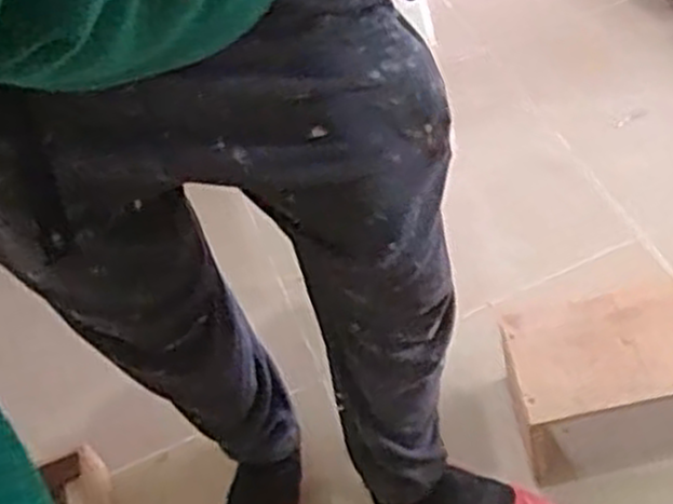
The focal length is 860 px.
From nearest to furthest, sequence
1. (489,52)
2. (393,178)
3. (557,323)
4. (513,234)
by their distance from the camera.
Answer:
(393,178) < (557,323) < (513,234) < (489,52)

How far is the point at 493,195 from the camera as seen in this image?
1.62m

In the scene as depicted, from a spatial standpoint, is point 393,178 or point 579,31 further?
point 579,31

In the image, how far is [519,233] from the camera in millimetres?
1579

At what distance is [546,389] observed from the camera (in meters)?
1.15

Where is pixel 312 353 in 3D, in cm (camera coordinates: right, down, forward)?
(-3.7, 17.5, 152.5)

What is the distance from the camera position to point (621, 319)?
118.3 cm

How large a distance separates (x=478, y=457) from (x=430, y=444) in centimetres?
21.8

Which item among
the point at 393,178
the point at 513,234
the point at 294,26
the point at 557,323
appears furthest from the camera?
the point at 513,234

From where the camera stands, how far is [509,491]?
1203 mm

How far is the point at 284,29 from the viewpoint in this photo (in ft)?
2.20

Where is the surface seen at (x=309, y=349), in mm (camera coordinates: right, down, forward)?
(-43, 167, 1523)

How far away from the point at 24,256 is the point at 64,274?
0.04 meters

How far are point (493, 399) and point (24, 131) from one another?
35.14 inches

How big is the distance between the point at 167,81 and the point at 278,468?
2.517 feet

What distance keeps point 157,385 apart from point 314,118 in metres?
0.47

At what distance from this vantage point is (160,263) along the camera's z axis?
82.5 centimetres

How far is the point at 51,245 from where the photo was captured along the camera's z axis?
0.74 metres

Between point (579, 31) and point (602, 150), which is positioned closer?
point (602, 150)

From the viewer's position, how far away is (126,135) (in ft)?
2.22

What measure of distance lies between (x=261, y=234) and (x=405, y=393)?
24.12 inches

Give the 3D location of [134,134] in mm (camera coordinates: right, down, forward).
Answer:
(-150, -90, 679)

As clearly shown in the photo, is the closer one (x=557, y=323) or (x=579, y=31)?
(x=557, y=323)
